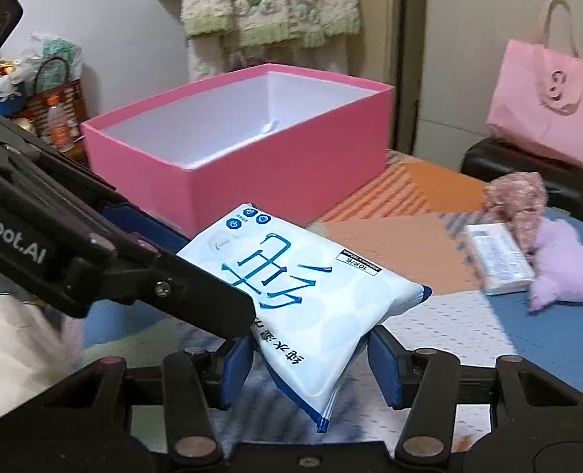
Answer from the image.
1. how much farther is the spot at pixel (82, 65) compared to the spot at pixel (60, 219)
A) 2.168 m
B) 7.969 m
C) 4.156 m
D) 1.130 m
D
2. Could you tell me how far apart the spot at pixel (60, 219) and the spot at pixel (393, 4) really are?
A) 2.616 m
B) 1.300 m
B
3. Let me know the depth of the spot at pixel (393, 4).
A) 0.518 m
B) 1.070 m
B
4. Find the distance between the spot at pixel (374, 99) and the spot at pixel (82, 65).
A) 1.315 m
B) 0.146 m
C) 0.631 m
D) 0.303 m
A
